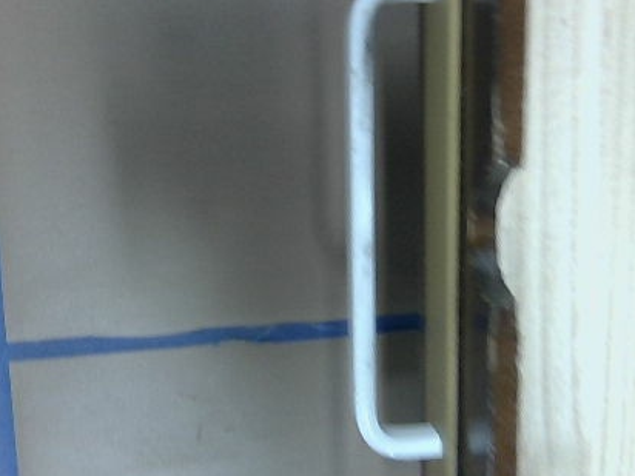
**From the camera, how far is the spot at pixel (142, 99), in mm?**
Looks like 377 mm.

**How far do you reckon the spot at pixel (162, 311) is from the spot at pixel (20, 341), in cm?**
About 7.3 cm.

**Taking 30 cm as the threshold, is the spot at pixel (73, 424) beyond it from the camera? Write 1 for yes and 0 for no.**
1

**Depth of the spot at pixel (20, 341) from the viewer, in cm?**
Around 37.5 cm.

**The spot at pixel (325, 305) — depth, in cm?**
40.5 cm.

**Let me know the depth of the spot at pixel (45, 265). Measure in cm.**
Its depth is about 37.5 cm.

